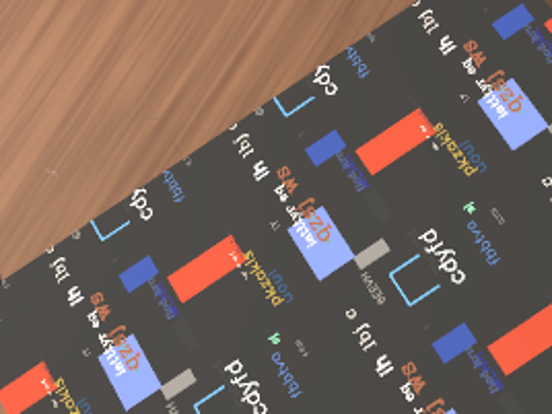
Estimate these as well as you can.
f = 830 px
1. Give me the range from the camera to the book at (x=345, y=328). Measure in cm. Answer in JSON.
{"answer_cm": 24.3}
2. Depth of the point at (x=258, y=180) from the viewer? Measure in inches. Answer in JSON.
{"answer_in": 10.1}
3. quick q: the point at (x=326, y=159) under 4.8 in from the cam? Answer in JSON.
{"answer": false}
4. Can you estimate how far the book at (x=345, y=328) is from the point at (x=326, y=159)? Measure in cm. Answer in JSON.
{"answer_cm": 5.1}
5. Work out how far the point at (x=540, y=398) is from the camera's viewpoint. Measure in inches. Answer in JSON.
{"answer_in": 9.0}
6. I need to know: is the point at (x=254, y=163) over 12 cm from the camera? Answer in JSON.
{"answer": true}
